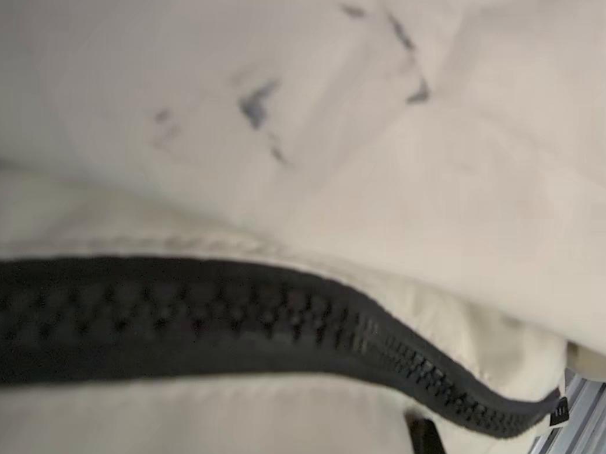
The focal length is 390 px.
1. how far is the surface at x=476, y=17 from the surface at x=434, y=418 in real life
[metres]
The distance is about 0.078 metres.
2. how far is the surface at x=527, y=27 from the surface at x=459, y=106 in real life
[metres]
The distance is about 0.023 metres.
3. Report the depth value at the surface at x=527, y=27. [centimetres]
Somewhere near 6.7 centimetres.
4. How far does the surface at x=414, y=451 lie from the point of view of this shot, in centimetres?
The depth is 7.8 centimetres.
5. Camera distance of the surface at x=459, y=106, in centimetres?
Maybe 6.3 centimetres.
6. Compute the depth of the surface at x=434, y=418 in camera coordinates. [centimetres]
I'd estimate 8.4 centimetres.
